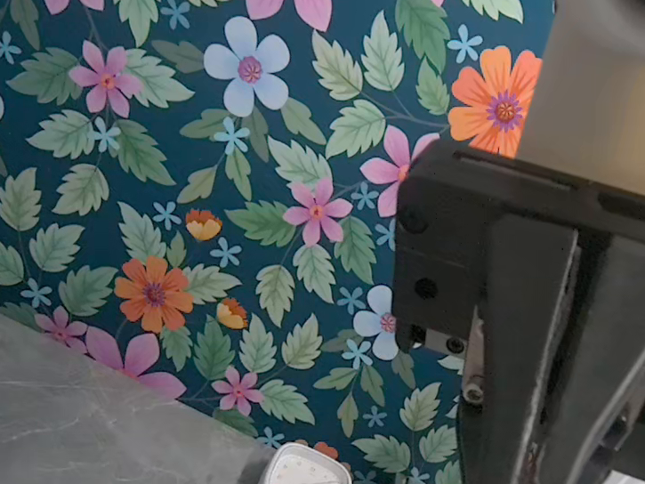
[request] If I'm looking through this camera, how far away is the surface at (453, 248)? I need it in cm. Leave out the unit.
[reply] 15.6
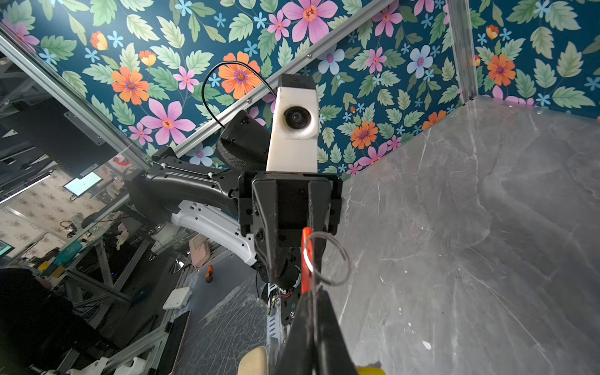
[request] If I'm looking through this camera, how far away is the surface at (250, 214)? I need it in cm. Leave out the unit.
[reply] 17.4
